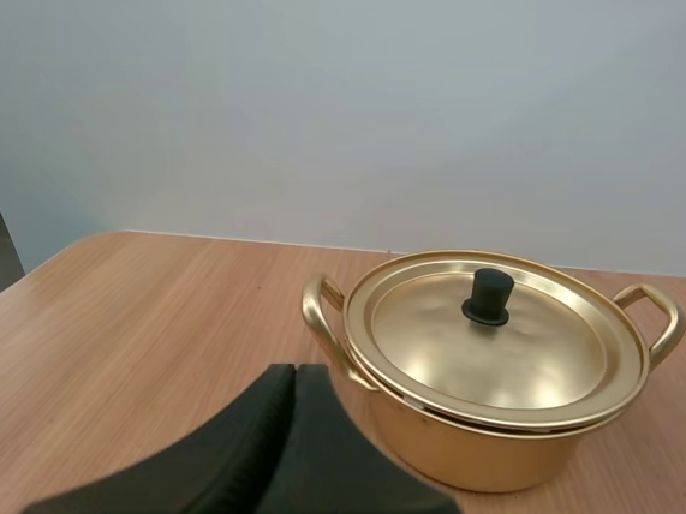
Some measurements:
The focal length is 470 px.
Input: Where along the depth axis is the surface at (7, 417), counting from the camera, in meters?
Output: about 0.292 m
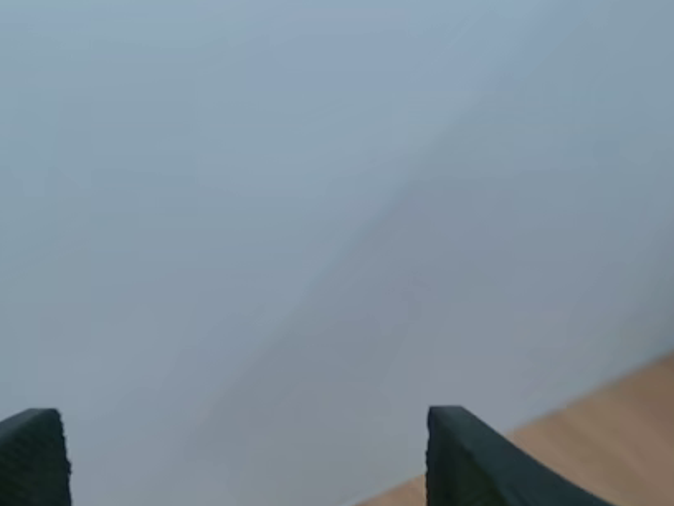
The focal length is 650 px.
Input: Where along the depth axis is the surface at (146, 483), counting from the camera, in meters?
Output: about 0.426 m
